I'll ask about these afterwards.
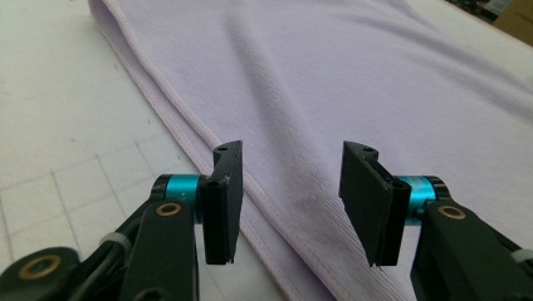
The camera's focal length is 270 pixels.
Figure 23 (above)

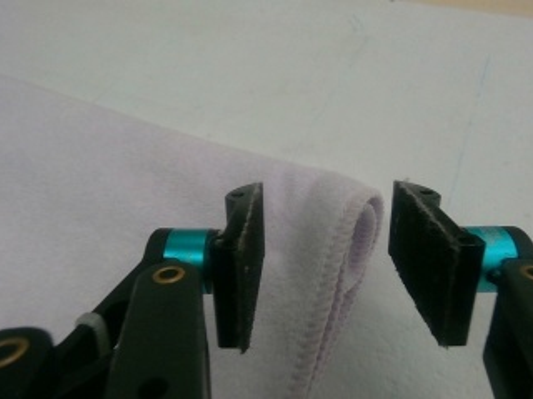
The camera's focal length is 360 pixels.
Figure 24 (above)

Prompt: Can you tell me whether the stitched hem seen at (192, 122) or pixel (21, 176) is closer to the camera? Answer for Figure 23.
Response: pixel (21, 176)

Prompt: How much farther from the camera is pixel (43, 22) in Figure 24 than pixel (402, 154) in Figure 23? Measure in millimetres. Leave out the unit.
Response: 104

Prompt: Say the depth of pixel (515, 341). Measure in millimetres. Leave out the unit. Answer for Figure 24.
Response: 61

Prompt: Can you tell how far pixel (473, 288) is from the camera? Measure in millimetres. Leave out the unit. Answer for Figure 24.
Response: 69

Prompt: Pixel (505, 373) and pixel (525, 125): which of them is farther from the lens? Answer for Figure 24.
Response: pixel (525, 125)

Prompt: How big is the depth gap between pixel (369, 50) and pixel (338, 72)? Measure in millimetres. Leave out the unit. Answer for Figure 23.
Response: 41

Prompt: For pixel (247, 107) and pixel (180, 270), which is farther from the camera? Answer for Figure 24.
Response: pixel (247, 107)

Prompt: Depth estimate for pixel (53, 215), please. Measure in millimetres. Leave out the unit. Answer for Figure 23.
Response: 118

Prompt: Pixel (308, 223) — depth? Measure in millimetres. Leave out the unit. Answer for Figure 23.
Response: 138

